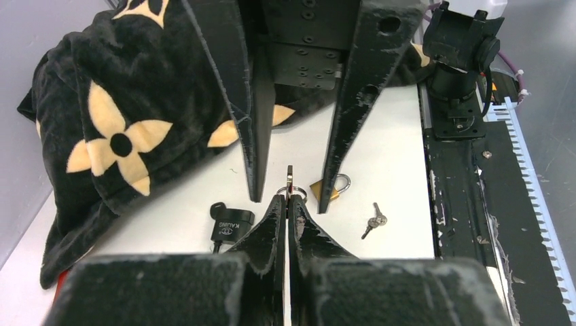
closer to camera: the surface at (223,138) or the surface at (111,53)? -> In this photo, of the surface at (223,138) and the surface at (111,53), the one closer to the camera is the surface at (111,53).
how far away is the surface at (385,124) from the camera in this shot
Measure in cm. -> The surface at (385,124) appears at a camera distance of 48.6 centimetres.
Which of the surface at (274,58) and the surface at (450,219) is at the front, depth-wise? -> From the camera's viewpoint, the closer of the surface at (274,58) and the surface at (450,219) is the surface at (274,58).
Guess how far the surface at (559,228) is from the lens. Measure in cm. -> Relative to the camera, the surface at (559,228) sits at a depth of 34.3 centimetres.
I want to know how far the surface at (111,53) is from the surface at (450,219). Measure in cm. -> The vector from the surface at (111,53) to the surface at (450,219) has a length of 51.9 centimetres.
